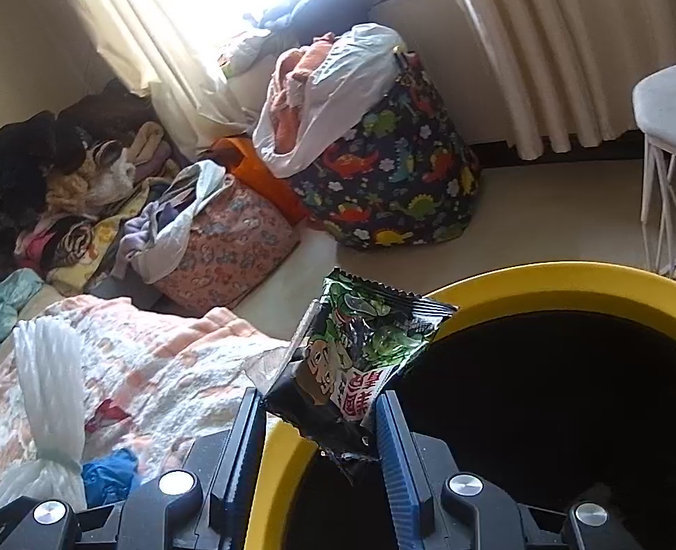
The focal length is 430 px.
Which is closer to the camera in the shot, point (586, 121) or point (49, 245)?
point (586, 121)

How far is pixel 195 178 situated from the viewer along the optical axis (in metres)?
1.460

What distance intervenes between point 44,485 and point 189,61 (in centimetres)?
168.7

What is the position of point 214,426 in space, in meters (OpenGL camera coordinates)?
(-0.087, -0.106, -0.280)

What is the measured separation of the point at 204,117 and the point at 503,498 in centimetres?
175.5

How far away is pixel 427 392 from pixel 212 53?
1699mm

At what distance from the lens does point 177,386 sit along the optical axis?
33.0 cm

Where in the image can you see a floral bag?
[225,251]

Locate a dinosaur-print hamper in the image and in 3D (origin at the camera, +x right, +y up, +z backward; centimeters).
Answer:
[387, 189], at (12.6, 21.8, -106.8)

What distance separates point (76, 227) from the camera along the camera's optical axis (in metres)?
1.515

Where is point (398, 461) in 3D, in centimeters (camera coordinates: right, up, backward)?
(1.4, -4.1, -8.7)

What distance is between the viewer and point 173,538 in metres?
0.061

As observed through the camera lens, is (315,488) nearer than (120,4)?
Yes

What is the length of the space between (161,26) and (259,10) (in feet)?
1.599

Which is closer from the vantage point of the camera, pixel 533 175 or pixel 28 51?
pixel 533 175

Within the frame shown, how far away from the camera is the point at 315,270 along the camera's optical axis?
4.603 feet

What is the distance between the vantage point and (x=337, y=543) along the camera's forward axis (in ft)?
0.691

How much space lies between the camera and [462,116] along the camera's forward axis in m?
1.216

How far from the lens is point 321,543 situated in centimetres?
20.1
